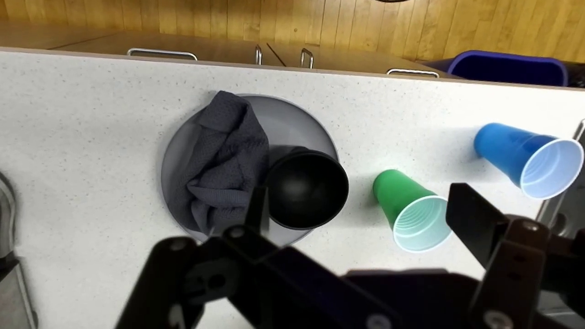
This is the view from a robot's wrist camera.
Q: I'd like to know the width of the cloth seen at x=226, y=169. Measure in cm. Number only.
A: 9.7
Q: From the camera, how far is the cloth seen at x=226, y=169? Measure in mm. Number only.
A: 444
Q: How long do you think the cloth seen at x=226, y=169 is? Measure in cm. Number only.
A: 19.6
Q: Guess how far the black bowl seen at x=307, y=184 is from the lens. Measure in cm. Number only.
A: 49.8
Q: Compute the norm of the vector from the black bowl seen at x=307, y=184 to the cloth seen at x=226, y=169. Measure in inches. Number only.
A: 4.9
